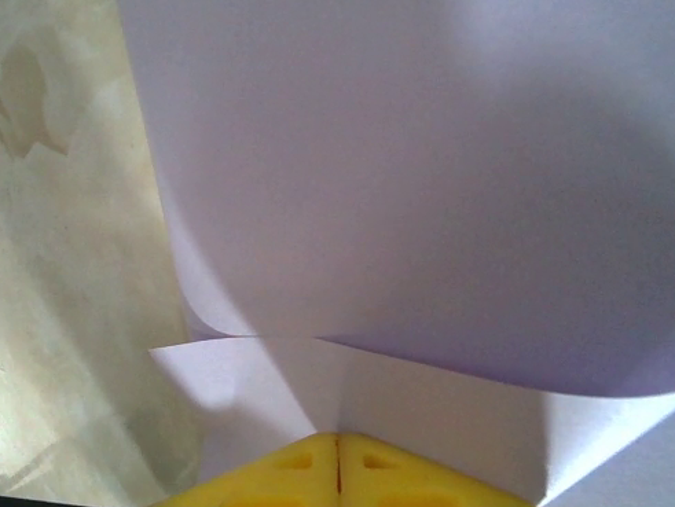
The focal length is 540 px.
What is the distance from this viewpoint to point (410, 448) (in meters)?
0.080

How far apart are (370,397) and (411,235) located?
2.8cm

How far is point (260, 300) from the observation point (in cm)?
9.6

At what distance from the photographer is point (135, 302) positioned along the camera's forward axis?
0.128m

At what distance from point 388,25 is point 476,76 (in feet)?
0.044

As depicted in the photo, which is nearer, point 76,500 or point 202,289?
point 202,289

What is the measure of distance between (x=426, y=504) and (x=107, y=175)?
3.73 inches

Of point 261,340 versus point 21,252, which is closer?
point 261,340

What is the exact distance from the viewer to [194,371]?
0.378 feet

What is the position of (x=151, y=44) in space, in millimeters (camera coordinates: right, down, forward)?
(-33, -38, 97)

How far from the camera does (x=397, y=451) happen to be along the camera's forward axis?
8.2 cm

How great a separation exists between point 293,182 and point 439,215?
25 millimetres

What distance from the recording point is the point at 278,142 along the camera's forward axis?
8.3 centimetres

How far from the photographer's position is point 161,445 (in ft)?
0.461

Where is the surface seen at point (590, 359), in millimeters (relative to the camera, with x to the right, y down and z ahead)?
(28, 12, 60)

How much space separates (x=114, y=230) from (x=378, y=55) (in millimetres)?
82

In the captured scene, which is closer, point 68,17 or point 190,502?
point 190,502

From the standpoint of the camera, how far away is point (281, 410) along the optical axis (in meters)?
0.099

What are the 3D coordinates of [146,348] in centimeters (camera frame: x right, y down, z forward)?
(-4.6, 2.3, 13.0)

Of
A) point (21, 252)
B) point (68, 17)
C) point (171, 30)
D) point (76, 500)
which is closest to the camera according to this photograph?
point (171, 30)

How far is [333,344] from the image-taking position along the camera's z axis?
8.6 centimetres

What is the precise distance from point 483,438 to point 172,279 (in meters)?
0.072

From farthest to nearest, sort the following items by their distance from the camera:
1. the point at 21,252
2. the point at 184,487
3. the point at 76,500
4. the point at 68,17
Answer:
the point at 76,500 → the point at 21,252 → the point at 184,487 → the point at 68,17
